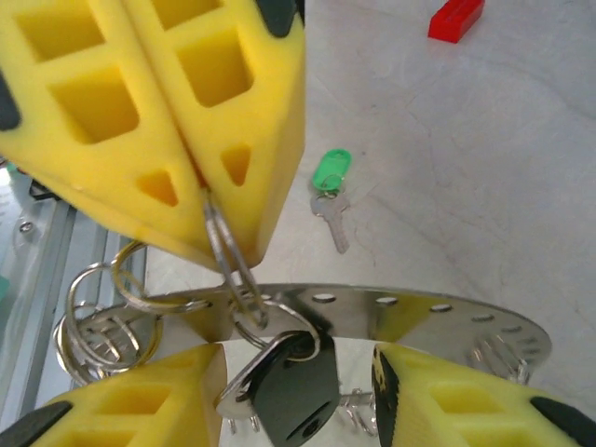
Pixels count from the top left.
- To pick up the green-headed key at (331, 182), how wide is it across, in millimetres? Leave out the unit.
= 23
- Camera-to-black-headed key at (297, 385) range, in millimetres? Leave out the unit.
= 96
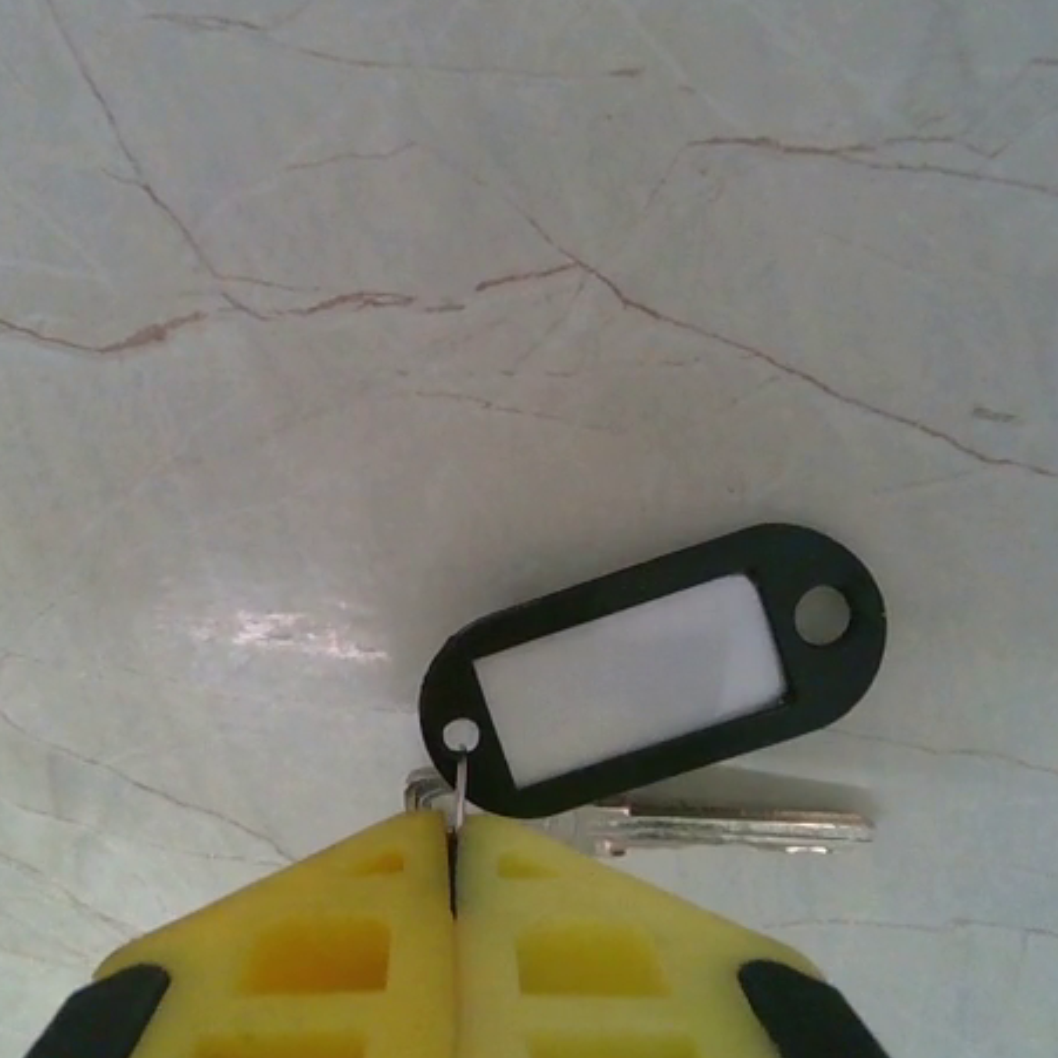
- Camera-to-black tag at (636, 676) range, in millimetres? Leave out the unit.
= 104
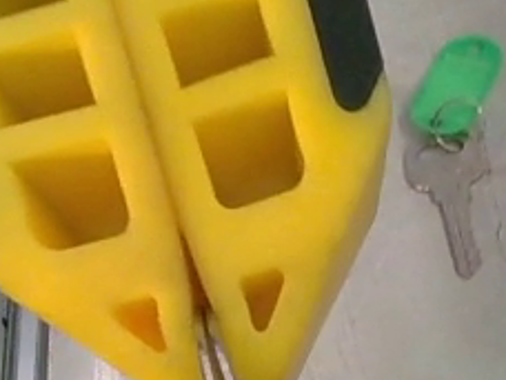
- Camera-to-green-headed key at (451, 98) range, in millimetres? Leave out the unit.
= 297
